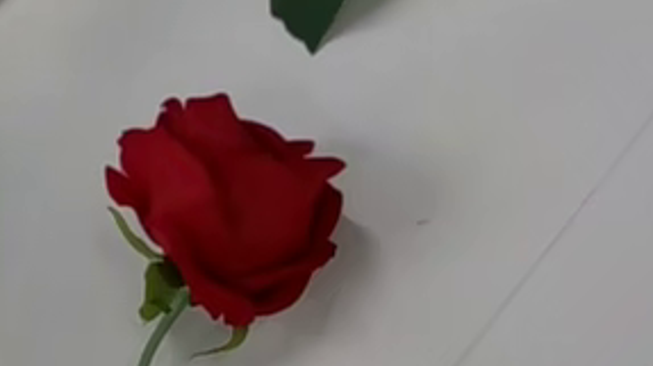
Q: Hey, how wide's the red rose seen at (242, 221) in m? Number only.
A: 0.086
